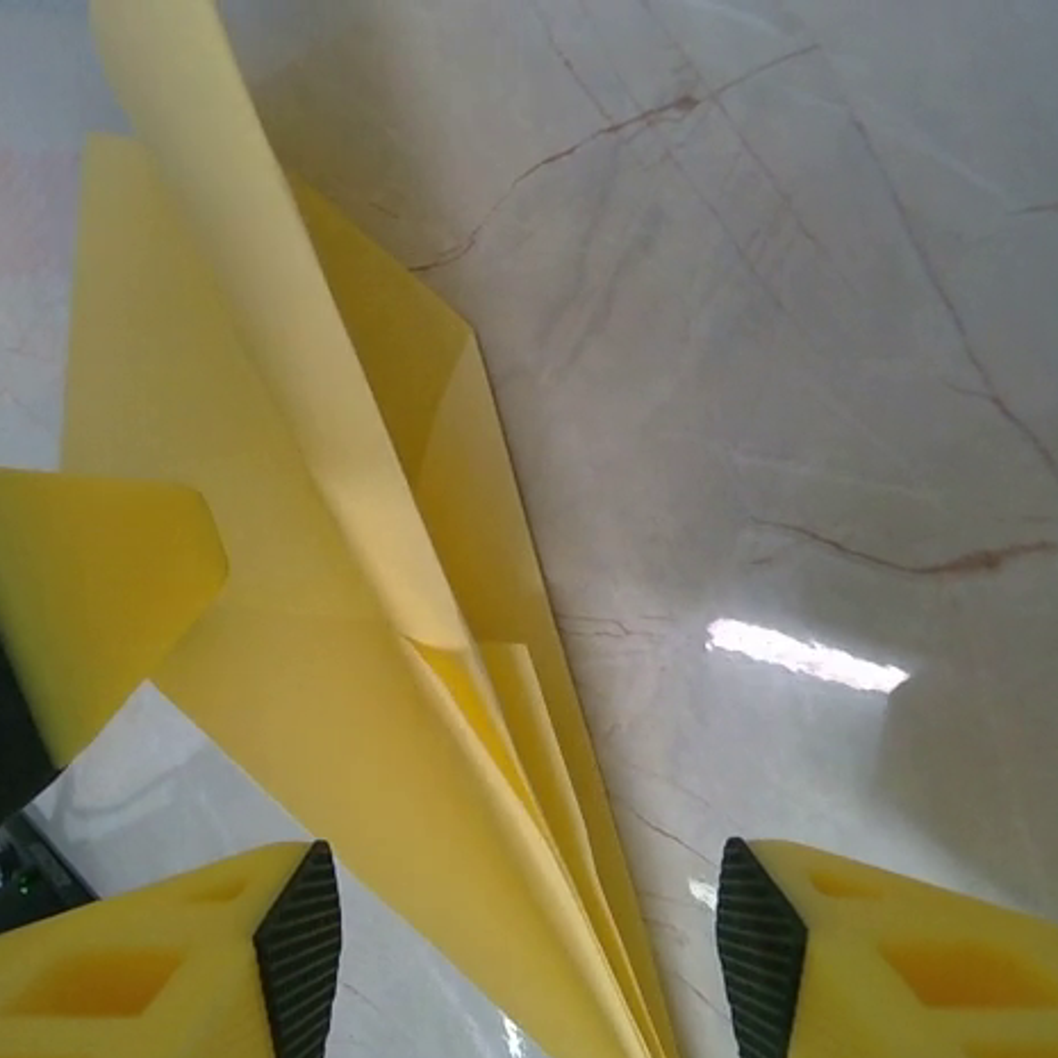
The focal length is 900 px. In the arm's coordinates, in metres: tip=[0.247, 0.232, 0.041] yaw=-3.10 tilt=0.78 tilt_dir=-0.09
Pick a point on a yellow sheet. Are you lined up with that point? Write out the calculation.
Yellow sheet: pixel (328, 433)
Spot straight below the gripper: (707, 753)
Gap right in the picture ≈ -0.061 m
Gap up in the picture ≈ 0.035 m
Picture right, in the arm's axes = (cos(yaw), sin(yaw)) = (cos(-3.10), sin(-3.10)) = (-0.999, -0.042)
Picture up, in the arm's axes = (-sin(yaw), cos(yaw)) = (0.042, -0.999)
Move = gap right × picture right + gap up × picture up = -0.061 × (-0.999, -0.042) + 0.035 × (0.042, -0.999) = (0.062, -0.032) m
Goal = tip + move = (0.247, 0.232) + (0.062, -0.032) = (0.309, 0.200) m
Distance to move = √(0.062² + (-0.032)²) = 0.070 m
Lined up (within 0.02 m)? 0.070 ≥ 0.02, so no
